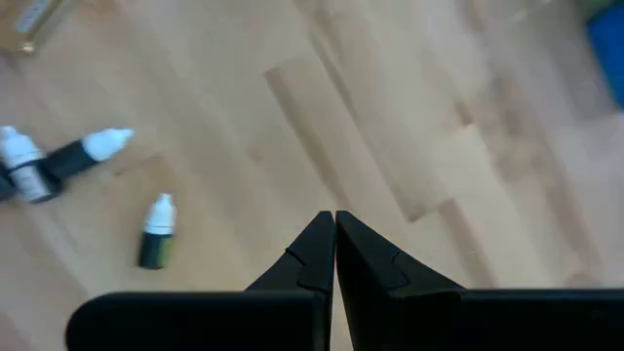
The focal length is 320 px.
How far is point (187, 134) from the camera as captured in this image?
8.54 inches

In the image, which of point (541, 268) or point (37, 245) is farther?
point (541, 268)

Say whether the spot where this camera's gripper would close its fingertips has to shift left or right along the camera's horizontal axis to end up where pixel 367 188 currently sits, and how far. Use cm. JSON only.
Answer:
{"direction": "right", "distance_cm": 3.3}

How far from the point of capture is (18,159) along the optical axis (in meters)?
0.185

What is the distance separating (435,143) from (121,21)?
0.240m

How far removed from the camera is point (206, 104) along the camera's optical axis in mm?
218

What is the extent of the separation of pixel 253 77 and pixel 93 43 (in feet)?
0.341

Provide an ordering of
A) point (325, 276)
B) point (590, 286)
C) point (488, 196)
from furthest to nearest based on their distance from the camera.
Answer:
point (590, 286)
point (488, 196)
point (325, 276)

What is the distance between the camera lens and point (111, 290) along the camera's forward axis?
0.213 meters

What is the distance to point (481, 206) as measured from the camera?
0.263 metres

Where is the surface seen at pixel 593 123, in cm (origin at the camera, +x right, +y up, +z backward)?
(25.2, 4.5, -27.9)

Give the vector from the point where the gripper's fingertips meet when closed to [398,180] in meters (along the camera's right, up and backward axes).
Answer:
(0.058, 0.013, -0.139)

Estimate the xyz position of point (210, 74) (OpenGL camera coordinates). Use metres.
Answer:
(-0.069, 0.068, -0.218)

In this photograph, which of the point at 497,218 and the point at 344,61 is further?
the point at 497,218

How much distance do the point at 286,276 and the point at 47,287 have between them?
0.743 ft

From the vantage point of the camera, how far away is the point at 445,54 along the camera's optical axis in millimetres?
249

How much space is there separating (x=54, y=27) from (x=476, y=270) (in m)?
0.353

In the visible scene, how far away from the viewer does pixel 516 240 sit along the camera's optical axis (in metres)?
0.271

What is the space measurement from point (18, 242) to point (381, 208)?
9.73 inches

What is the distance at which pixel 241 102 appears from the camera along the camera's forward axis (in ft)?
0.730

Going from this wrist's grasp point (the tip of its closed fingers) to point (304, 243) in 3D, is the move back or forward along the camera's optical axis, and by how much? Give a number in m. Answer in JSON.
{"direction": "back", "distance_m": 0.029}

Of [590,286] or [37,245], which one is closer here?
[37,245]

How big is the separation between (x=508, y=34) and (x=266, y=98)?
0.677 ft

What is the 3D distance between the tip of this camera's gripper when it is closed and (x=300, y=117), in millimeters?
137

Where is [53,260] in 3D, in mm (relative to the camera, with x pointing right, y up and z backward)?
(-169, -57, -206)

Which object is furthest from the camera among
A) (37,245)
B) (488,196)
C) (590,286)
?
(590,286)

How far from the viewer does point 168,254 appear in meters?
0.219
